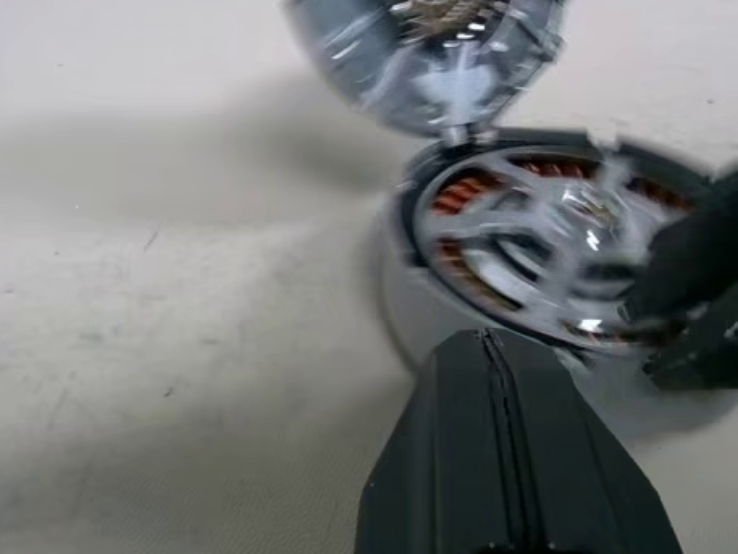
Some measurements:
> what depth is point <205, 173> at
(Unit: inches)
Approximately 7.3 inches.
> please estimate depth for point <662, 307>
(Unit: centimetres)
Point <662, 307> sits about 11.7 centimetres away.
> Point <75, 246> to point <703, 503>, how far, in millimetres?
Roughly 149 millimetres.
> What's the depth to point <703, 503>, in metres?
0.114 metres or so.
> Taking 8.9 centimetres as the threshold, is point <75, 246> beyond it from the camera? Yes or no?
yes
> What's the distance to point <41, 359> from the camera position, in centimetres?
Estimated at 13.1 centimetres.
